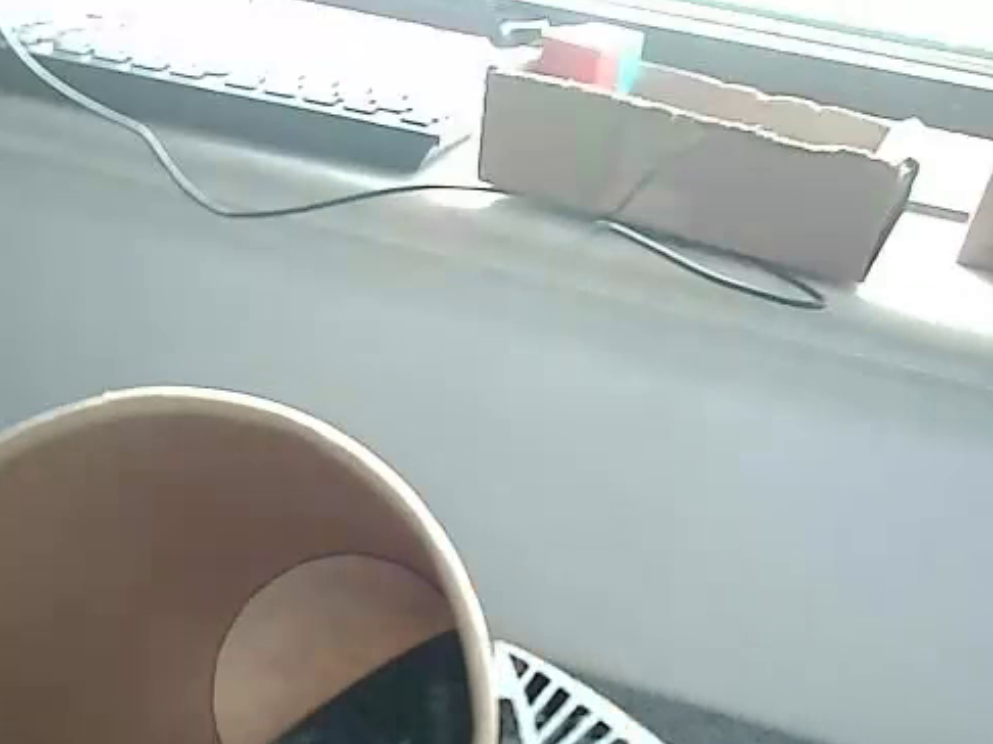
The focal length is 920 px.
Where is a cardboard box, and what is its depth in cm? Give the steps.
Position in the image: (789, 182)
Opposite edges: (484, 113), (903, 208)
Size in pixels = sqrt((903 - 484)^2 + (208 - 113)^2) = 430 px
Physical size ≈ 18.2 cm
Distance = focal length * physical size / size in pixels = 920 * 18.2 / 430 = 38.9 cm
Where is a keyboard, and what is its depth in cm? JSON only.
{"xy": [276, 74], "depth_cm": 46.8}
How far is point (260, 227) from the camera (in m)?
0.49
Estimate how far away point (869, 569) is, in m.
0.48
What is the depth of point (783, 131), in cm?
47.5
